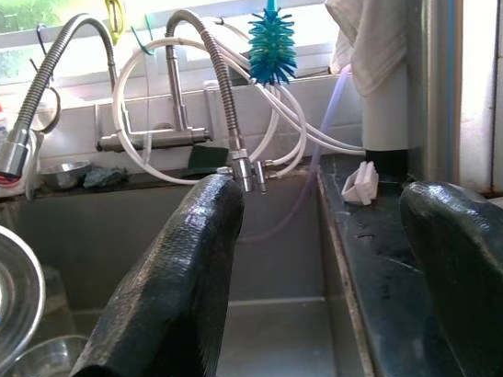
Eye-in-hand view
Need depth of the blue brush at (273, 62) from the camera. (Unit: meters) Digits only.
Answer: 0.412
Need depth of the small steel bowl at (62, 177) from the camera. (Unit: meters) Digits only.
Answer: 0.584
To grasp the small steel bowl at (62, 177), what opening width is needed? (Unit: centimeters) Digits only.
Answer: 7.4
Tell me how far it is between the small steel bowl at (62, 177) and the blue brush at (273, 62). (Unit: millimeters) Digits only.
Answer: 396
